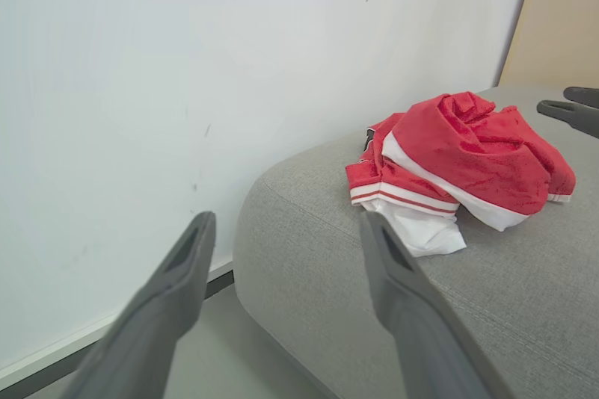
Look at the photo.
Taking its longest dimension, the garment measures about 19.9 cm.
To fit around the garment, the fingers should spread 12.7 cm.
